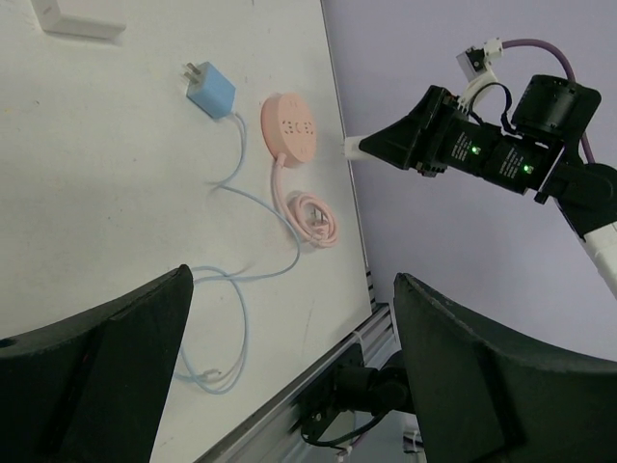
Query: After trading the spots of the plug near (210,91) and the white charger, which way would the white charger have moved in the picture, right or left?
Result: right
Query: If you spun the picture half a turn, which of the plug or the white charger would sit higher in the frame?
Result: the plug
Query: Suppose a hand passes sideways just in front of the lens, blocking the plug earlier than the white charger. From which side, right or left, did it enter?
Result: right
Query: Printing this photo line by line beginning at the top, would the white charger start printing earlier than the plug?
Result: yes
